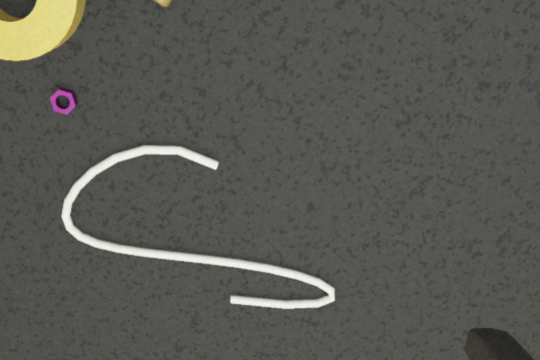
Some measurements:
Does the extended centerline of the gripper come within 40 millimeters of the nut?

Nope

Does the extended centerline of the gripper come within 40 millimeters of the surface at (5, 54)?

Nope

Does the extended centerline of the gripper come within 12 millimeters of the surface at (213, 32)?

Nope

How far ahead of the fingertips, along the gripper's axis, is the nut?

About 206 millimeters

Along the viewing direction, how far away is the surface at (5, 54)?

About 255 millimeters

